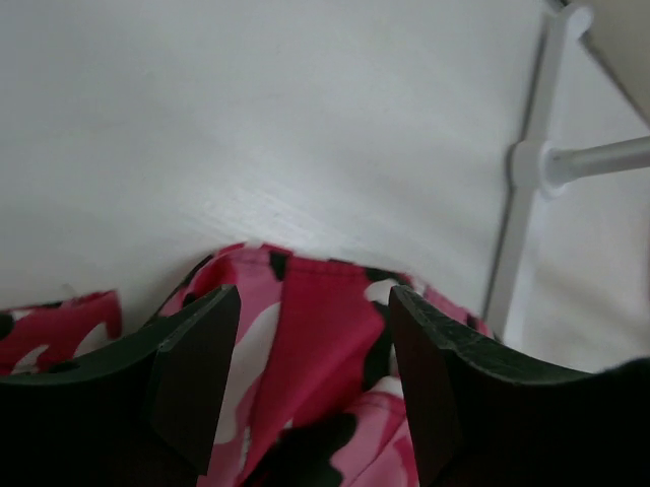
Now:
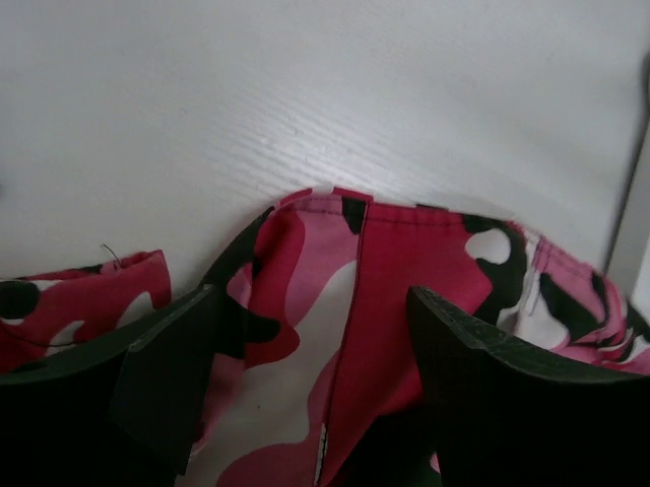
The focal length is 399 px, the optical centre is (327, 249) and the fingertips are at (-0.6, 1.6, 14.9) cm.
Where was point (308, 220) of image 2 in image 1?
[240, 269]
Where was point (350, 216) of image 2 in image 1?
[276, 266]
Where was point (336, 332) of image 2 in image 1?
[262, 357]
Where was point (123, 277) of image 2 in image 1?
[84, 312]
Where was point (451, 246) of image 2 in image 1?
[354, 291]
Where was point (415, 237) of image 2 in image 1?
[327, 284]
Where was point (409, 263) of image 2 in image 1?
[321, 304]
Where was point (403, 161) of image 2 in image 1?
[319, 224]
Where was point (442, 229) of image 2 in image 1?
[348, 279]
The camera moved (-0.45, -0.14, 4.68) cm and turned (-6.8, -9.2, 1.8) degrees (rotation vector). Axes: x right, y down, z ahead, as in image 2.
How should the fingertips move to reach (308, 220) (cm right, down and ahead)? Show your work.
Same point in image 1: (240, 269)
Lens distortion: small
Corrected for the turn = (240, 269) rotated by (6.8, 9.2, -1.8) degrees = (305, 223)
Parallax in x = 305 - 308 = -3 px, too small to triangulate
Depth by eye: about 17.1 cm
Right of the camera = (x - centre x) * depth / focal length = (308 - 327) * 17.1 / 399 = -0.8 cm
Down from the camera = (y - centre y) * depth / focal length = (220 - 249) * 17.1 / 399 = -1.2 cm
From the fingertips = (right, down, depth) - fingertips = (-0.8, -1.2, 17.1) - (-0.6, 1.6, 14.9) = (-0.2, -2.8, 2.2) cm
Between the fingers? no
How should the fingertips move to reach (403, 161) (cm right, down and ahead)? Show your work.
Same point in image 1: (319, 224)
Lens distortion: small
Corrected for the turn = (319, 224) rotated by (6.8, 9.2, -1.8) degrees = (382, 175)
Parallax in x = 382 - 403 = -21 px
Pixels from centre = 382 - 327 = 55 px
Depth = (focal length * move right - pixels from centre * move ahead) / parallax = (399 * (-0.45) - 55 * 4.68) / (-21) = (-179.55 - 257.4) / (-21) = -436.95 / (-21) = 20.8 cm
Right of the camera = (x - centre x) * depth / focal length = (403 - 327) * 20.8 / 399 = 4.0 cm
Down from the camera = (y - centre y) * depth / focal length = (161 - 249) * 20.8 / 399 = -4.6 cm
From the fingertips = (right, down, depth) - fingertips = (4.0, -4.6, 20.8) - (-0.6, 1.6, 14.9) = (4.6, -6.2, 5.9) cm
Between the fingers? no
